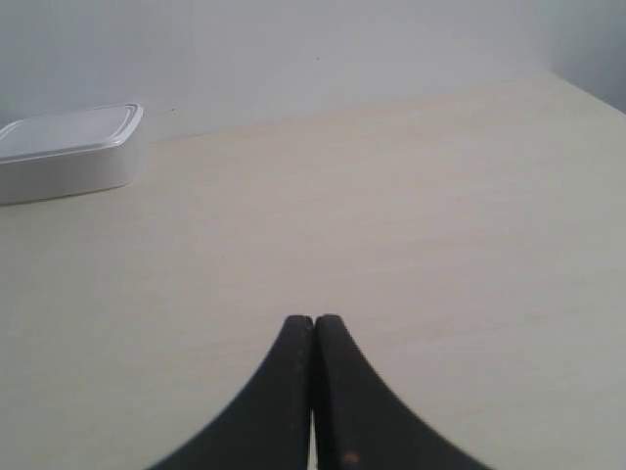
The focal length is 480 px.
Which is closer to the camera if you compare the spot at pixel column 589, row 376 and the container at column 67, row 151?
the spot at pixel column 589, row 376
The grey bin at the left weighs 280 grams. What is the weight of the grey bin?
280 grams
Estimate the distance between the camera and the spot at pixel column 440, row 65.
673mm
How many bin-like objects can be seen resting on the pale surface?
There is just one.
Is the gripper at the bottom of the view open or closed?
It looks closed, with its two dark fingers meeting in the middle.
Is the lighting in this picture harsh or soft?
The lighting is soft and even, with no harsh shadows.
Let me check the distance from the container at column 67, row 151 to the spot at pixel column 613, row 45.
737mm
